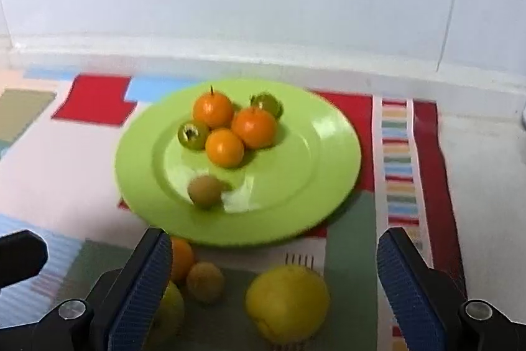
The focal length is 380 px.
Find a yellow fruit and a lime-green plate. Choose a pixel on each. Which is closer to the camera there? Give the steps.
Yellow fruit: pixel (286, 302), depth ≈ 19.9 cm
Lime-green plate: pixel (307, 162), depth ≈ 34.2 cm
Compare the depths: 19.9 < 34.2
Answer: yellow fruit
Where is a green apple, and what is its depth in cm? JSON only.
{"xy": [173, 315], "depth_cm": 19.7}
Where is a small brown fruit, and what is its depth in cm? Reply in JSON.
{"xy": [206, 282], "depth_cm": 23.0}
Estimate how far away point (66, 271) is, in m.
0.25
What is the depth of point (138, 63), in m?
0.45
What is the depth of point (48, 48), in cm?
46.2
